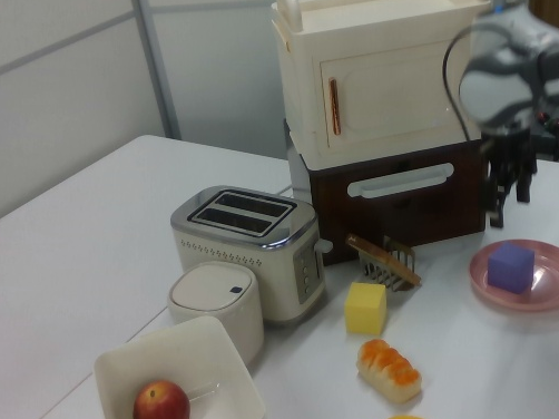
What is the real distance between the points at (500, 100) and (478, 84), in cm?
3.8
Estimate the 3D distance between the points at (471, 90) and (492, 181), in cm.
20.3
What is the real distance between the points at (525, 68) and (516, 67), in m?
0.01
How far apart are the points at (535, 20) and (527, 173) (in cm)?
27.0
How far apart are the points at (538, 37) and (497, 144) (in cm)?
18.6
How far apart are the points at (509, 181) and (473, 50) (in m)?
0.22
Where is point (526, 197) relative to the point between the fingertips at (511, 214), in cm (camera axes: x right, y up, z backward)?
2.9, 2.9, -1.7
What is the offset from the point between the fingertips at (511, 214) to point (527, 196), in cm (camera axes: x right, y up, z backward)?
3.0, 3.0, -1.4
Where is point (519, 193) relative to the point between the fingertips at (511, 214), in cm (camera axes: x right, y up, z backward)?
1.9, 3.6, -2.2
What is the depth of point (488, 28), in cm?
95.6
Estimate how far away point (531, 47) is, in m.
0.89
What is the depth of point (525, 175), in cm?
111.4
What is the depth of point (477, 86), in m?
0.88
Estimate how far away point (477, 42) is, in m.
0.98
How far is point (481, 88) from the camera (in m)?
0.88
